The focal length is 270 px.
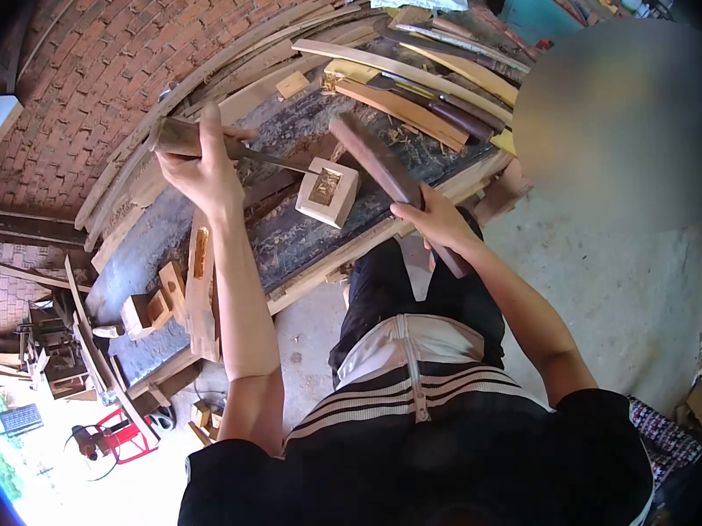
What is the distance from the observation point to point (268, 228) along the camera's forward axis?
520mm

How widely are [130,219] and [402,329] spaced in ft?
3.898

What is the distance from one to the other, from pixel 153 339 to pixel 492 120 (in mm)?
961

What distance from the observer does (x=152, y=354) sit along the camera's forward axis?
0.576 metres

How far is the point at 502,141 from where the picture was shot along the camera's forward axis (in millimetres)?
432

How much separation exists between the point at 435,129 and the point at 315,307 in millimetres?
914

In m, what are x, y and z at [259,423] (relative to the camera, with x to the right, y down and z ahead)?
(-0.096, 0.169, 0.235)

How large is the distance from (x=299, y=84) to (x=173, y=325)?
0.654 m

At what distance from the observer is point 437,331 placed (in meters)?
0.393

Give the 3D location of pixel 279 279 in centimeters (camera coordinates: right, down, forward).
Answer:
(-14.0, 3.2, 52.1)

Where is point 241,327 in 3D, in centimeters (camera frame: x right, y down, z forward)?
(-12.3, 7.3, 28.0)

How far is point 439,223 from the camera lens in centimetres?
35.3

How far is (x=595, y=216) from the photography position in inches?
37.73

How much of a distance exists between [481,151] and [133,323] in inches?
35.71

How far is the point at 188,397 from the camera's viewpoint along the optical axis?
1287 mm

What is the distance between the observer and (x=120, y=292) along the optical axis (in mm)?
600

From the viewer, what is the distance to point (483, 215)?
3.382ft
